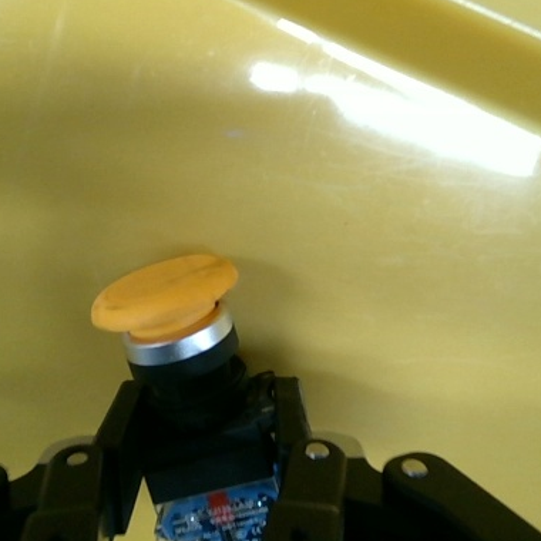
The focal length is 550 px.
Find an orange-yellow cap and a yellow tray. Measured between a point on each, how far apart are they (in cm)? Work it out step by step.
Orange-yellow cap: pixel (163, 301), depth ≈ 13.5 cm
Yellow tray: pixel (67, 79), depth ≈ 15.2 cm
Gap across the image ≈ 6.5 cm
Depth gap = 15.2 - 13.5 = 1.7 cm
Distance = √(gap across the image² + depth gap²) = √(6.5² + 1.7²) = 6.7 cm
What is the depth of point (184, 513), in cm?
13.3
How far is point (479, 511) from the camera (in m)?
0.096
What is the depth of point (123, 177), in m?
0.155
